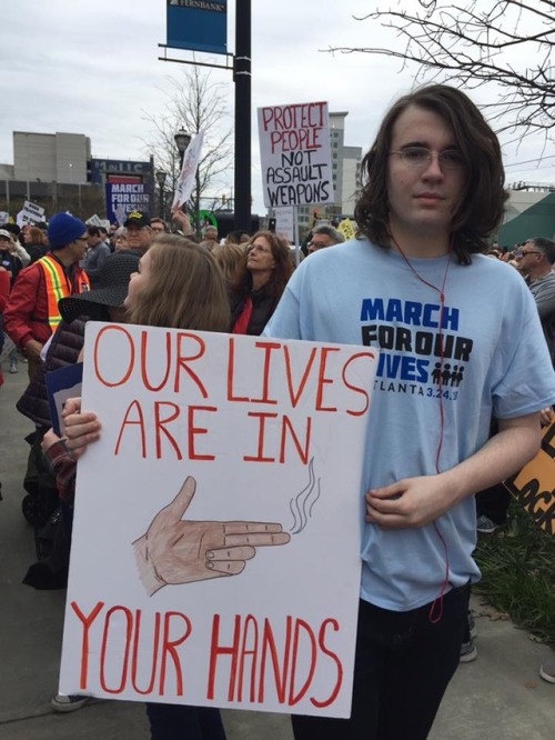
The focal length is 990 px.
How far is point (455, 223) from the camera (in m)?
1.921
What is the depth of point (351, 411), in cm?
187.3
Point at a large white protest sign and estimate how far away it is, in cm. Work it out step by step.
Location: (217, 520)
Edges: (207, 703), (230, 337)
Apparent size = sqrt((230 - 207)^2 + (703 - 337)^2) = 367 px
Physical size ≈ 71.1 cm
Distance from the camera = focal length * physical size / apparent size = 990 * 71.1 / 367 = 191.8 cm
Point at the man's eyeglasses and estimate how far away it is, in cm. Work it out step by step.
Location: (426, 157)
Edges: (390, 153), (464, 161)
Apparent size = sqrt((464 - 390)^2 + (161 - 153)^2) = 74 px
Physical size ≈ 14.1 cm
Distance from the camera = focal length * physical size / apparent size = 990 * 14.1 / 74 = 188.6 cm
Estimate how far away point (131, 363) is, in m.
1.914
